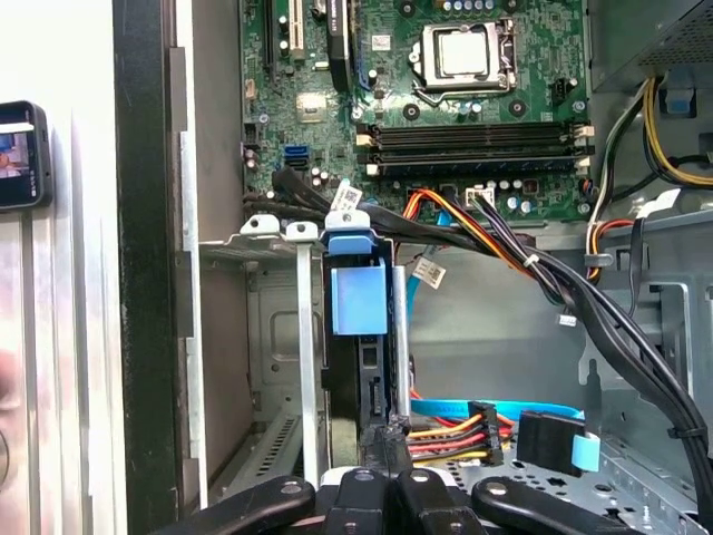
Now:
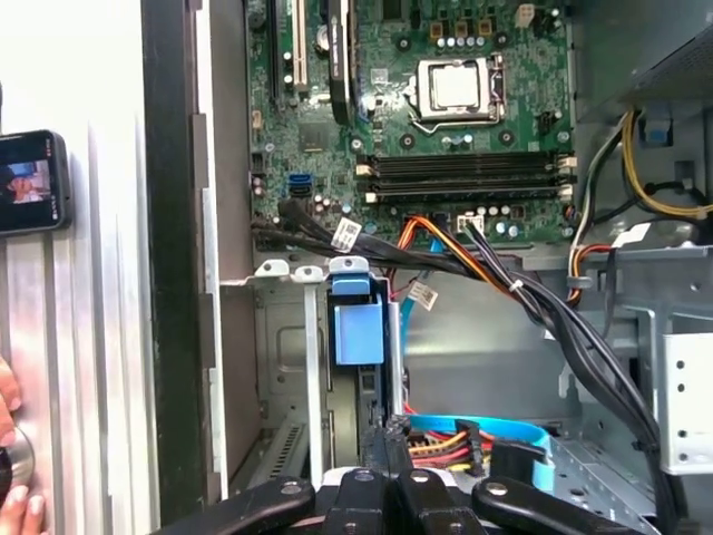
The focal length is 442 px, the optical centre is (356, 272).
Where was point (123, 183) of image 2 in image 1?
[107, 158]
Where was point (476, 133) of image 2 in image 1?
[484, 103]
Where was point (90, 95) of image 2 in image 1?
[74, 65]
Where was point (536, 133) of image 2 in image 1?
[549, 103]
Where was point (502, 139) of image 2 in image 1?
[513, 110]
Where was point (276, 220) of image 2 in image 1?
[271, 194]
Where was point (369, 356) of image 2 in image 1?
[370, 325]
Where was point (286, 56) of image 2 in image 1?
[282, 20]
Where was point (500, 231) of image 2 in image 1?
[512, 207]
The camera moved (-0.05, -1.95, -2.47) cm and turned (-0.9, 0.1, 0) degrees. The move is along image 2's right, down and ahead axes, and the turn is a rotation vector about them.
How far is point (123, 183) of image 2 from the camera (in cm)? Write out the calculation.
Match in image 1: (107, 158)
Lens distortion: small
With the camera's turn undone = (107, 158) rotated by (0.9, -0.1, 0) degrees = (105, 150)
Shift in y = 150 − 183 = -33 px
Pixels from centre = 150 − 272 = -122 px
Depth = (focal length × move down − pixels from centre × move ahead) / shift = (442 × (-1.95) − (-122) × (-2.47)) / (-33) = (-861.9 − 301.34) / (-33) = -1163.24 / (-33) = 35.2 cm
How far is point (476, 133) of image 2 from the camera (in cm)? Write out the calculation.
Match in image 1: (484, 103)
Lens distortion: small
With the camera's turn undone = (484, 103) rotated by (0.9, -0.1, 0) degrees = (484, 95)
Shift in y = 95 − 133 = -38 px
Pixels from centre = 95 − 272 = -177 px
Depth = (focal length × move down − pixels from centre × move ahead) / shift = (442 × (-1.95) − (-177) × (-2.47)) / (-38) = (-861.9 − 437.19) / (-38) = -1299.09 / (-38) = 34.2 cm
